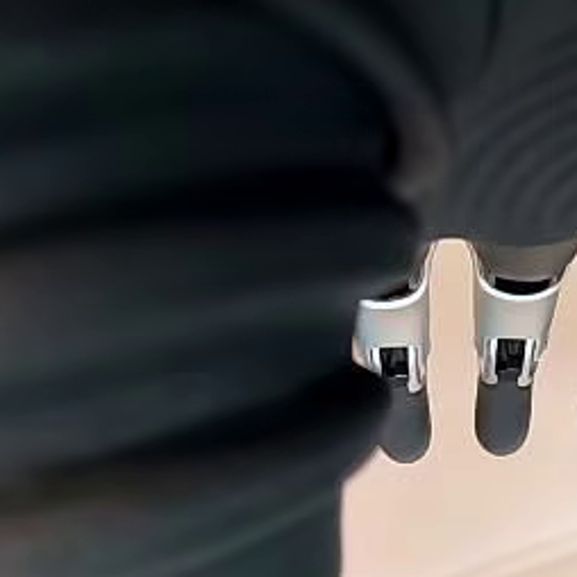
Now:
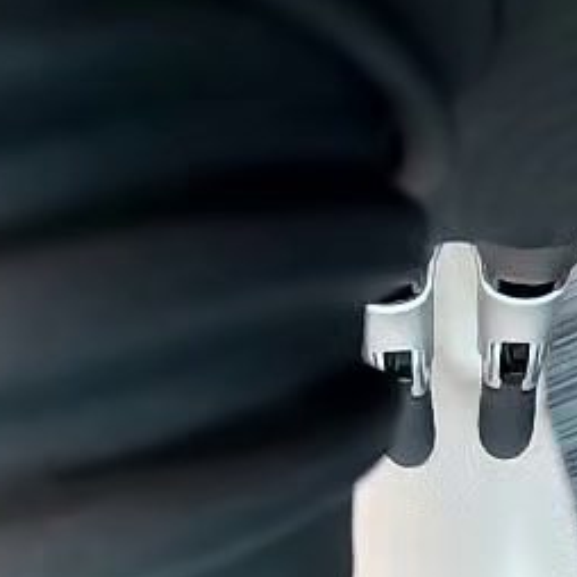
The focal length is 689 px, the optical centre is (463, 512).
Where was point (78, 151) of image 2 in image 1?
on the gripper
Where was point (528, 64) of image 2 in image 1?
on the gripper
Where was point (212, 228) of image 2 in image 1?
on the gripper
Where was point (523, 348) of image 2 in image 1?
on the gripper
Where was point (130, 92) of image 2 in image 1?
on the gripper
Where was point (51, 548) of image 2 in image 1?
on the gripper
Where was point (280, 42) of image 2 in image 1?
on the gripper
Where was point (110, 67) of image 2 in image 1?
on the gripper
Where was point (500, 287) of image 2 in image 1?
on the gripper
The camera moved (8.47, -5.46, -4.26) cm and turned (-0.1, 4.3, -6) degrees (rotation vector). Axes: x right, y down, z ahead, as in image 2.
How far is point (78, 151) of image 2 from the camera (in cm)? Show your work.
Same point in image 1: it moves with the camera, so can't triangulate
Estimated depth ≈ 4.2 cm
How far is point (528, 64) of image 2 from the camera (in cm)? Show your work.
Same point in image 1: it moves with the camera, so can't triangulate
Estimated depth ≈ 6.0 cm
